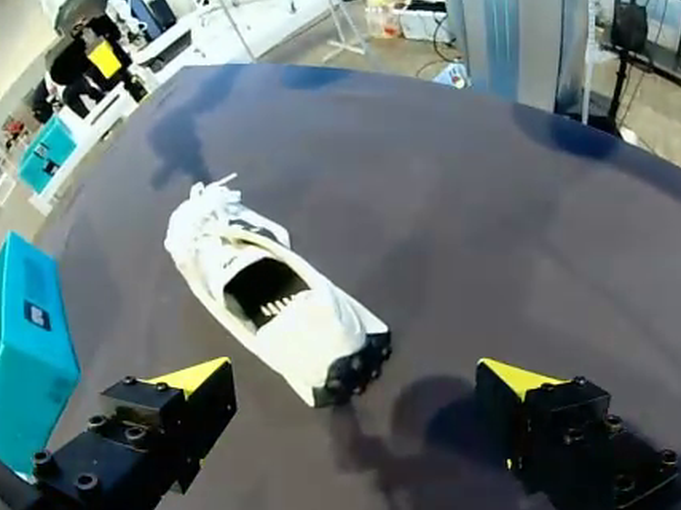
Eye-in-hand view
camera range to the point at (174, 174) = 51.5 centimetres
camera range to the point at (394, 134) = 39.1 centimetres
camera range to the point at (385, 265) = 30.9 centimetres
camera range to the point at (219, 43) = 272.3 centimetres
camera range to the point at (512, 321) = 24.6 centimetres
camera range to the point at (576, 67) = 54.4 centimetres
